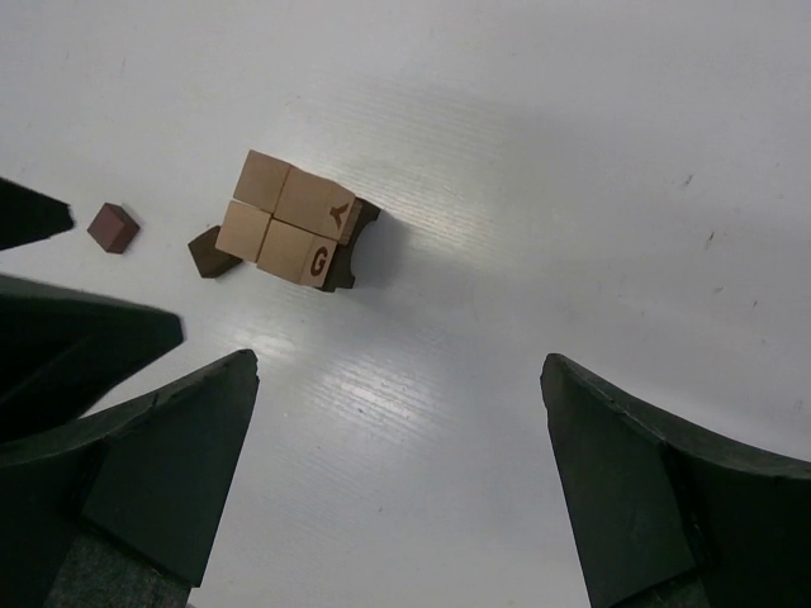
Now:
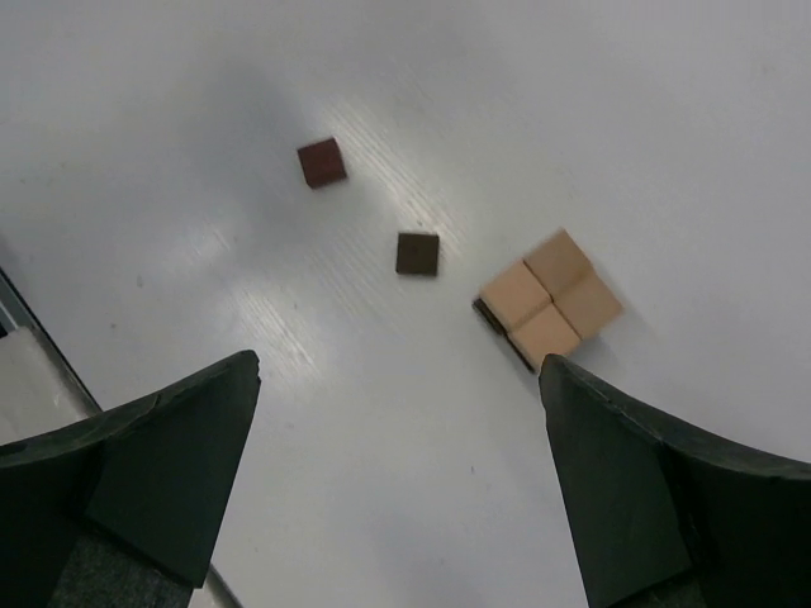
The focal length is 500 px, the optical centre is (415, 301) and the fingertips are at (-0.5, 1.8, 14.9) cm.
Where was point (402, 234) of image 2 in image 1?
[190, 245]
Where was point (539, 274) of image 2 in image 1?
[253, 201]
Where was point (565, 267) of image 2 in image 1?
[270, 183]
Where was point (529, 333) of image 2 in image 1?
[270, 257]
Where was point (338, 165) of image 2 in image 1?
[121, 221]
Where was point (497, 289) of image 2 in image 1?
[229, 237]
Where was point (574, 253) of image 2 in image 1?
[269, 165]
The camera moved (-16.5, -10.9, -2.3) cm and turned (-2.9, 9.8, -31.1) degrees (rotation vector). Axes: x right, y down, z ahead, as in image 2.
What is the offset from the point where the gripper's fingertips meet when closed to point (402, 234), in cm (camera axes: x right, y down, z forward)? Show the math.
In image 1: (190, 245)
Lens distortion: small
Without the rotation = (190, 245) rotated by (2.9, -9.8, 31.1) degrees = (156, 70)
Disparity in x = 156 - 402 = -246 px
Pixels from centre = 156 - 415 = -259 px
Depth = (focal length · move right - pixels from centre · move ahead) / disparity = (500 · (-16.5) - (-259) · (-2.3)) / (-246) = (-8250 - 595.7) / (-246) = -8845.7 / (-246) = 36.0 cm
Right of the camera = (x - centre x) · depth / focal length = (402 - 415) · 36.0 / 500 = -0.9 cm
Down from the camera = (y - centre y) · depth / focal length = (234 - 301) · 36.0 / 500 = -4.8 cm
From the fingertips = (right, down, depth) - fingertips = (-0.9, -4.8, 36.0) - (-0.5, 1.8, 14.9) = (-0.4, -6.6, 21.1) cm
Would the fingertips close on that exact spot? no
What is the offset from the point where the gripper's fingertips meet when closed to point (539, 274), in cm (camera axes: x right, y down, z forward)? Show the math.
In image 1: (253, 201)
Lens distortion: small
Without the rotation = (253, 201) rotated by (2.9, -9.8, 31.1) degrees = (244, 70)
Disparity in x = 244 - 539 = -295 px
Pixels from centre = 244 - 415 = -171 px
Depth = (focal length · move right - pixels from centre · move ahead) / disparity = (500 · (-16.5) - (-171) · (-2.3)) / (-295) = (-8250 - 393.3) / (-295) = -8643.3 / (-295) = 29.3 cm
Right of the camera = (x - centre x) · depth / focal length = (539 - 415) · 29.3 / 500 = 7.3 cm
Down from the camera = (y - centre y) · depth / focal length = (274 - 301) · 29.3 / 500 = -1.6 cm
From the fingertips = (right, down, depth) - fingertips = (7.3, -1.6, 29.3) - (-0.5, 1.8, 14.9) = (7.8, -3.4, 14.4) cm
Would the fingertips close on that exact spot? no
